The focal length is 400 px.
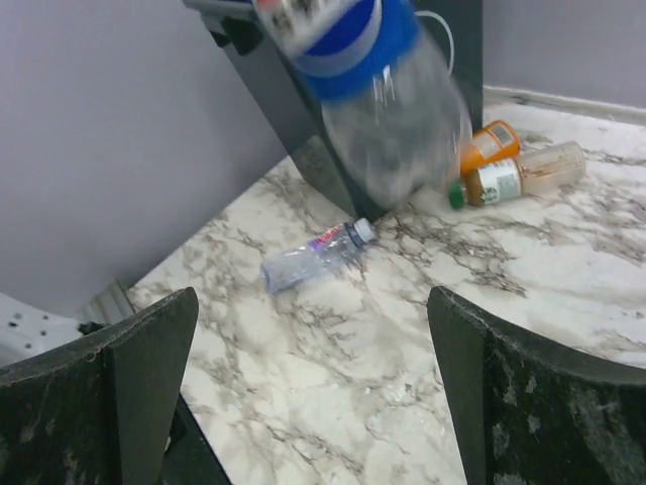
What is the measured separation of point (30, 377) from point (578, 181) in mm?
612

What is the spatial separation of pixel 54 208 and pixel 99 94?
0.659 feet

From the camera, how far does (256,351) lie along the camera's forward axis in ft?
1.767

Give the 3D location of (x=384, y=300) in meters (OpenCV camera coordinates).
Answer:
(0.076, 0.072, 0.517)

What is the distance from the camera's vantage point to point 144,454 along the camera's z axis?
0.350ft

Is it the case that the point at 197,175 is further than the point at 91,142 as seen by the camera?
Yes

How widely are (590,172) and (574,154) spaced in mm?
58

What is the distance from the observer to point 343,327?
0.513 m

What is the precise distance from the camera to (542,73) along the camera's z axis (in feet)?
2.134

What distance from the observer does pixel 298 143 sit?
596mm

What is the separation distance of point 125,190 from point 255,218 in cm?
23.5

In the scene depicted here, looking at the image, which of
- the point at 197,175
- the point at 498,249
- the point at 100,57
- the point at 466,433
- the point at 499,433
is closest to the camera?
the point at 499,433

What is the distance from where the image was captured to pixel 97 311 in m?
0.721

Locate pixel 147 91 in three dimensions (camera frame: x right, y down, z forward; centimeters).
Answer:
(-29.9, -25.8, 65.8)

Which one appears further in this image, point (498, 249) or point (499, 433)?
point (498, 249)

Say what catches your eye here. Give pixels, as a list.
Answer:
- blurred hanging bottle (389, 95)
- clear bottle (317, 258)

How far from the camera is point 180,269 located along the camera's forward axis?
0.717 metres

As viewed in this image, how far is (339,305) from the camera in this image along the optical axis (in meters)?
0.538
